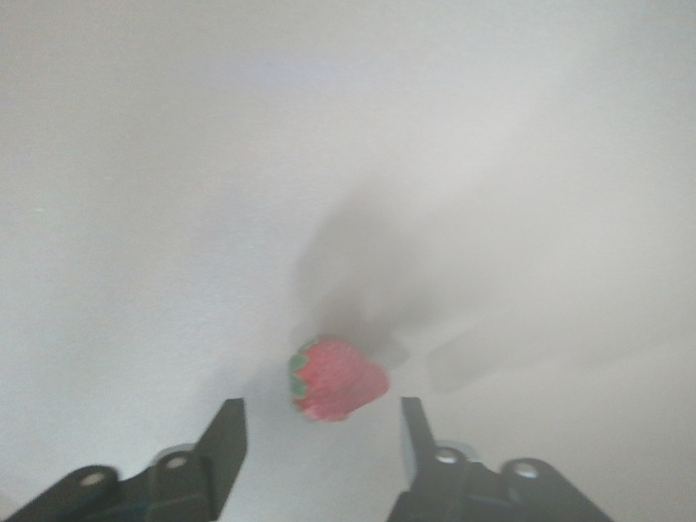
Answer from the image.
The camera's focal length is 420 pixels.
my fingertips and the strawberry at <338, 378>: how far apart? 18 millimetres
